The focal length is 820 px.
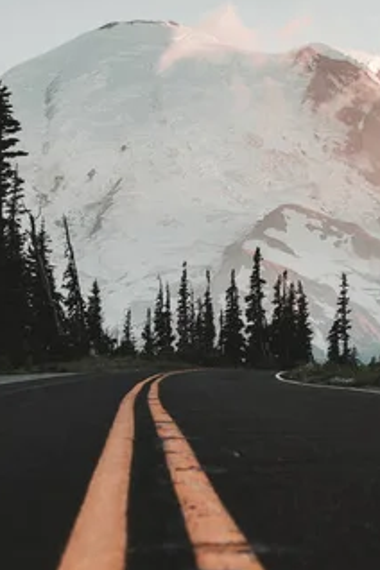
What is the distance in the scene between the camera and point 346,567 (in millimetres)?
2011

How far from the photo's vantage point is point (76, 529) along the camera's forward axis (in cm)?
236

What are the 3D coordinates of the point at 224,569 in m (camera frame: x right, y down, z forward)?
(0.08, 0.64, 1.87)

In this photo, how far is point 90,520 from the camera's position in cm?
248

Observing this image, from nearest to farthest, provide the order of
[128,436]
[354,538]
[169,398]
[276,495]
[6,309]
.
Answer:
1. [354,538]
2. [276,495]
3. [128,436]
4. [169,398]
5. [6,309]

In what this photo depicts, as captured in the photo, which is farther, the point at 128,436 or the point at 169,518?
the point at 128,436

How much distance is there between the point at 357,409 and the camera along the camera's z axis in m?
8.13

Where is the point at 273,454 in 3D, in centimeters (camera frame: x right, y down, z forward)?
(43, 88, 430)

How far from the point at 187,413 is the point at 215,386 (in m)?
7.53

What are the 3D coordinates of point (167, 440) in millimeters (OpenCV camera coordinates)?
(-134, 918, 4868)

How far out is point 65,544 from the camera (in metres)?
2.22

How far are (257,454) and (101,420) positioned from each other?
2673 mm

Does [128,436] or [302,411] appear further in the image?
[302,411]

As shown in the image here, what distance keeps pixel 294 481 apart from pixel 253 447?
1275 mm

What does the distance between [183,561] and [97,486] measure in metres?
1.23

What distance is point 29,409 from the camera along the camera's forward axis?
817 cm

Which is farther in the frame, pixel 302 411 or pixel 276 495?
pixel 302 411

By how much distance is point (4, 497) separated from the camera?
309cm

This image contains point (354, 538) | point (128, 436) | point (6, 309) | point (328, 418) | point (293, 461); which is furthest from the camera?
point (6, 309)

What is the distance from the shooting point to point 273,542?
2228 millimetres

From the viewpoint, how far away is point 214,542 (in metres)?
2.15

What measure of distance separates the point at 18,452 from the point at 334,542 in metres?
2.65

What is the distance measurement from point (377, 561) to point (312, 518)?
0.52 metres
